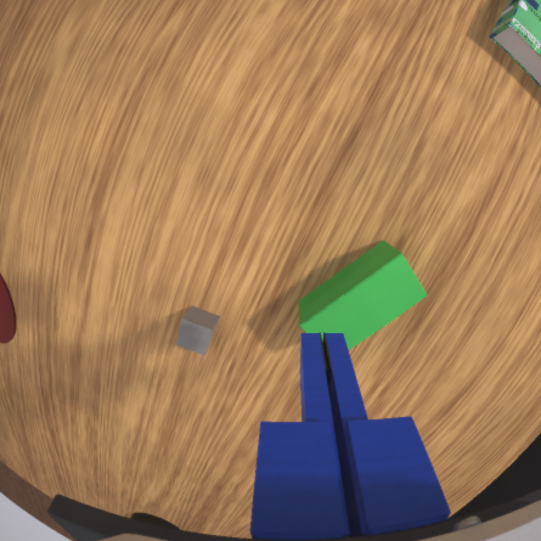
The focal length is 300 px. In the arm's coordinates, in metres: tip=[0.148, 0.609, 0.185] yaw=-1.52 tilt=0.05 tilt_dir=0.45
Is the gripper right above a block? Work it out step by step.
Block: at (362, 296)
Where the gripper would land: (310, 275)
Error right in the image: about 0.029 m
Error up in the image: about 0.002 m
Image right, in the arm's axes = (cos(yaw), sin(yaw)) = (cos(-1.52), sin(-1.52)) = (0.051, -0.999)
Image up, in the arm's axes = (-sin(yaw), cos(yaw)) = (0.999, 0.051)
Move = error right * image right + error up * image up = 0.029 * (0.051, -0.999) + 0.002 * (0.999, 0.051) = (0.003, -0.029) m
New position = tip + move = (0.148, 0.609) + (0.003, -0.029) = (0.151, 0.580) m
Distance to move = sqrt(0.003^2 + (-0.029)^2) = 0.029 m
Lined up (within 0.02 m)? 0.029 >= 0.02, so no
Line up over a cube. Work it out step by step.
Cube: at (197, 330)
Where the gripper would land: (310, 275)
Error right in the image: about -0.078 m
Error up in the image: about -0.033 m
Image right, in the arm's axes = (cos(yaw), sin(yaw)) = (cos(-1.52), sin(-1.52)) = (0.051, -0.999)
Image up, in the arm's axes = (-sin(yaw), cos(yaw)) = (0.999, 0.051)
Move = error right * image right + error up * image up = -0.078 * (0.051, -0.999) + (-0.033) * (0.999, 0.051) = (-0.037, 0.076) m
New position = tip + move = (0.148, 0.609) + (-0.037, 0.076) = (0.111, 0.685) m
Distance to move = sqrt((-0.037)^2 + 0.076^2) = 0.085 m
Lined up to begin with (within 0.02 m)? 0.085 >= 0.02, so no
